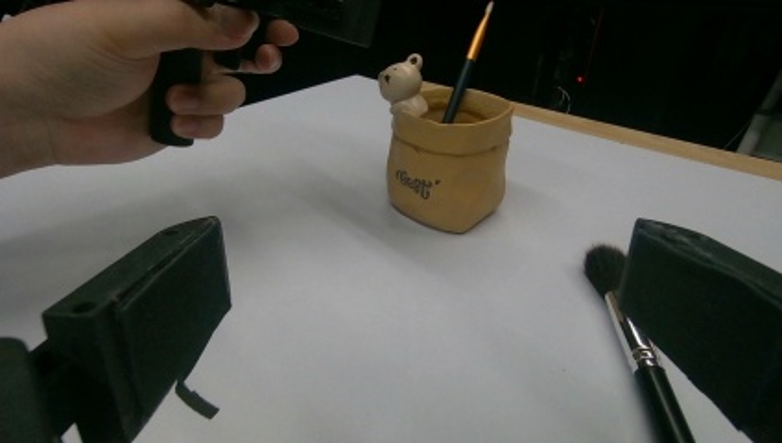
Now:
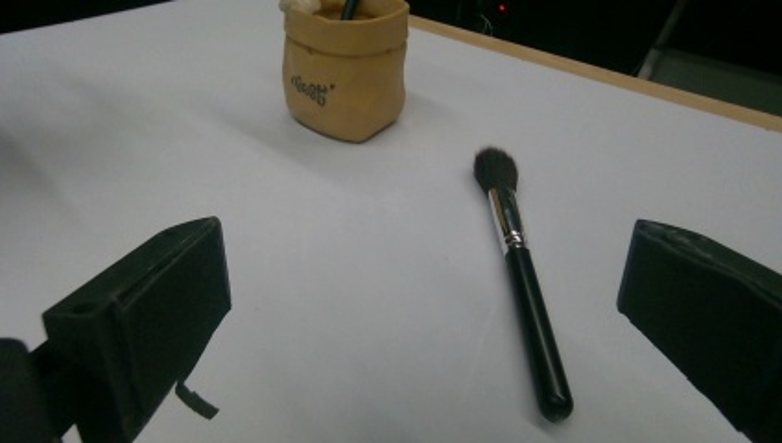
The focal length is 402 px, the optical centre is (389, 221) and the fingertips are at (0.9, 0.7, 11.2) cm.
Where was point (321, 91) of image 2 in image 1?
[426, 185]
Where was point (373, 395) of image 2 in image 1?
out of view
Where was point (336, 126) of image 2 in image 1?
[438, 218]
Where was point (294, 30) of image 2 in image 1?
[402, 130]
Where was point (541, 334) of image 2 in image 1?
out of view
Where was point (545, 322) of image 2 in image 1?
out of view
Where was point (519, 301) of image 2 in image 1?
[658, 430]
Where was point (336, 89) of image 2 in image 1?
[441, 184]
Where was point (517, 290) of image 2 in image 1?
[655, 418]
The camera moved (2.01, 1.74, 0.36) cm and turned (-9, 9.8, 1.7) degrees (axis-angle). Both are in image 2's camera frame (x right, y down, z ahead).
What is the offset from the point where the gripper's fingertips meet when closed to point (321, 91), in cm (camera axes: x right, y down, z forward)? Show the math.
Match in image 1: (426, 185)
Lens distortion: small
With the camera's turn undone = (426, 185) rotated by (9, -9.8, -1.7) degrees = (355, 120)
Disparity in x = 355 - 321 = 34 px
Pixels from centre = 355 - 389 = -34 px
Depth = (focal length * move right - pixels from centre * move ahead) / disparity = (402 * 2.01 - (-34) * 0.36) / 34 = (808.02 - (-12.24)) / 34 = 820.26 / 34 = 24.1 cm
Right of the camera = (x - centre x) * depth / focal length = (321 - 389) * 24.1 / 402 = -4.1 cm
Down from the camera = (y - centre y) * depth / focal length = (91 - 221) * 24.1 / 402 = -7.8 cm
Offset = (right, down, depth) - fingertips = (-4.1, -7.8, 24.1) - (0.9, 0.7, 11.2) = (-5.0, -8.5, 12.9) cm
Between the fingers? no
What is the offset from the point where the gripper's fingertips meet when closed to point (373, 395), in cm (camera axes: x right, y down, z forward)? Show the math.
Match in image 1: out of view, so can't triangulate
Estimated depth ~ 14.5 cm
Right of the camera = (x - centre x) * depth / focal length = (373 - 389) * 14.5 / 402 = -0.6 cm
Down from the camera = (y - centre y) * depth / focal length = (395 - 221) * 14.5 / 402 = 6.3 cm
Offset = (right, down, depth) - fingertips = (-0.6, 6.3, 14.5) - (0.9, 0.7, 11.2) = (-1.5, 5.6, 3.3) cm
Between the fingers? no
